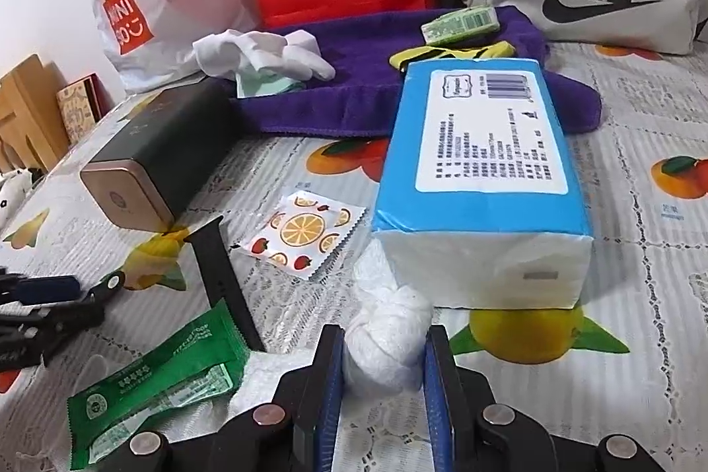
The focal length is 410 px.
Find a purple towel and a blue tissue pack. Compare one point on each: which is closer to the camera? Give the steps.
Purple towel: pixel (358, 101), depth ≈ 28.8 cm
Blue tissue pack: pixel (479, 221), depth ≈ 15.1 cm
Depths: 15.1 < 28.8
Closer to the camera: blue tissue pack
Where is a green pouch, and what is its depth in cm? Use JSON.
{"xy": [201, 361], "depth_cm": 17.9}
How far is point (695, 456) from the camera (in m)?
0.11
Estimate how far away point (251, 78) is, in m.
0.36
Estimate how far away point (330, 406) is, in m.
0.09
